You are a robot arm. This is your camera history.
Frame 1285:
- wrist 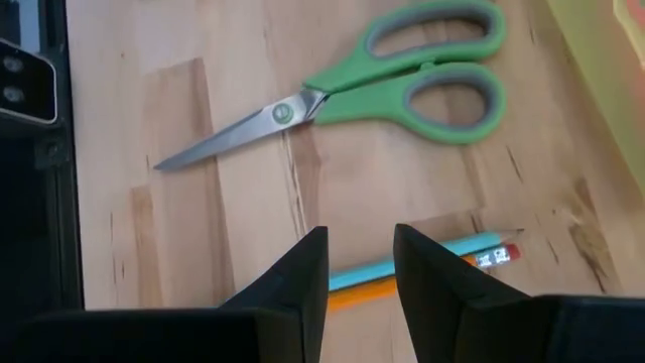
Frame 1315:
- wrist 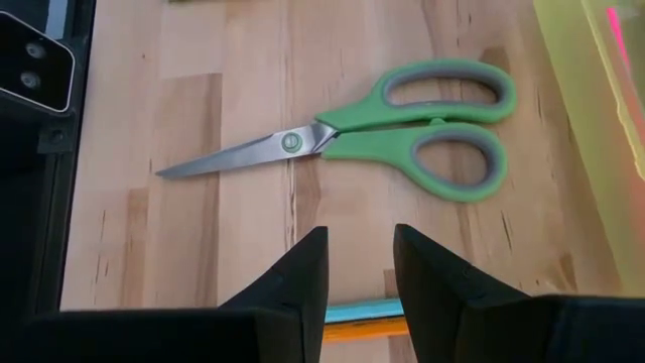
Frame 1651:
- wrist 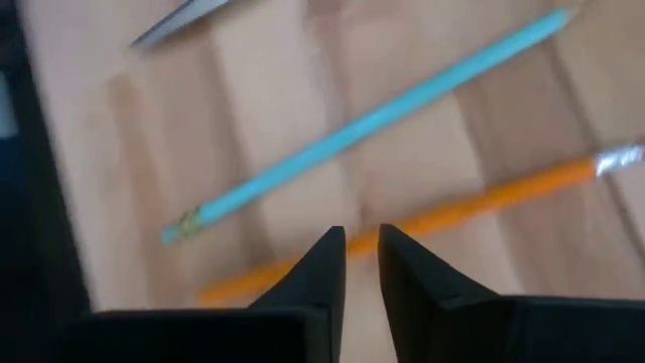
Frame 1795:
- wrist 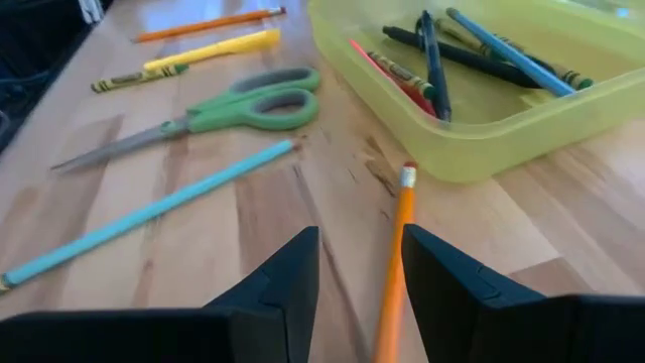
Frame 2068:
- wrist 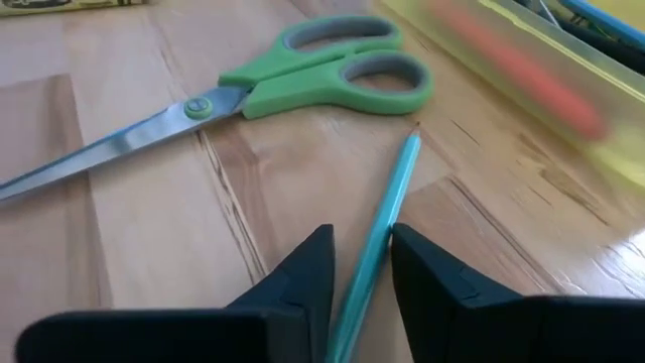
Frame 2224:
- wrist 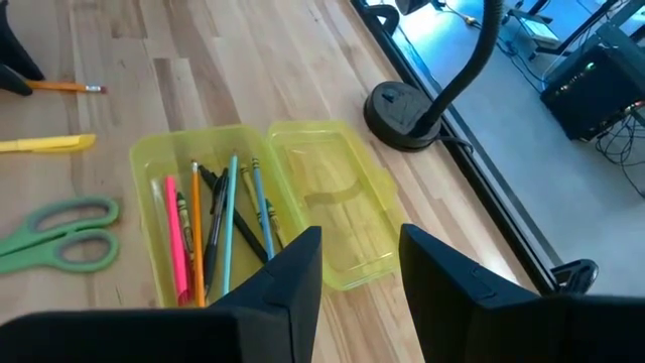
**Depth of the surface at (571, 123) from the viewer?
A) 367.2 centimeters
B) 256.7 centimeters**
B

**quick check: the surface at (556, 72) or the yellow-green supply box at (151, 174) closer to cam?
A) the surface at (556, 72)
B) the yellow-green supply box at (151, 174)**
B

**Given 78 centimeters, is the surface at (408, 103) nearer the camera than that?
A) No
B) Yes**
B

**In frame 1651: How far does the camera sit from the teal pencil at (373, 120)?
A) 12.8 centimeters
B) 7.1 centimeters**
A

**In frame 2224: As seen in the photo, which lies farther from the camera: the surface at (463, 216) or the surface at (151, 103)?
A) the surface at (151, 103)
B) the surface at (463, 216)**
B

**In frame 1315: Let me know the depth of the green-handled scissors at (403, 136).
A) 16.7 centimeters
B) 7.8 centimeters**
A

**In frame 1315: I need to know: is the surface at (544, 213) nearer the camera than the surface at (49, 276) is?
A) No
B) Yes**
B

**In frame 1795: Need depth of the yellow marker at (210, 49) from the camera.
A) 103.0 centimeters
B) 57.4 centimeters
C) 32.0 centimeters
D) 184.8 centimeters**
C

